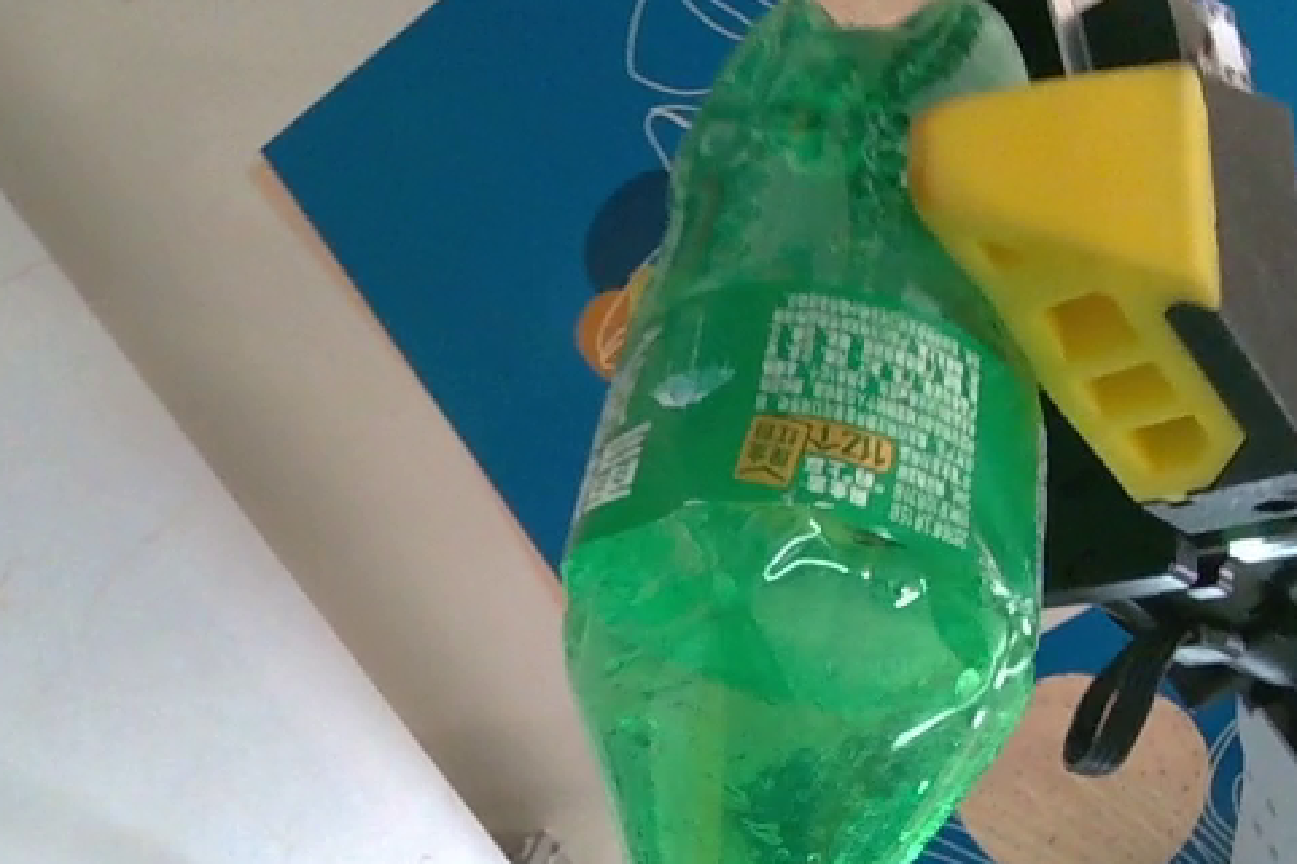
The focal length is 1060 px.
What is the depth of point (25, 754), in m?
0.460
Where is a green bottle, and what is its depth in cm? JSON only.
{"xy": [803, 558], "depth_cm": 11.2}
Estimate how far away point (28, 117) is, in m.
0.683
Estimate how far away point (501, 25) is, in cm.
63.4
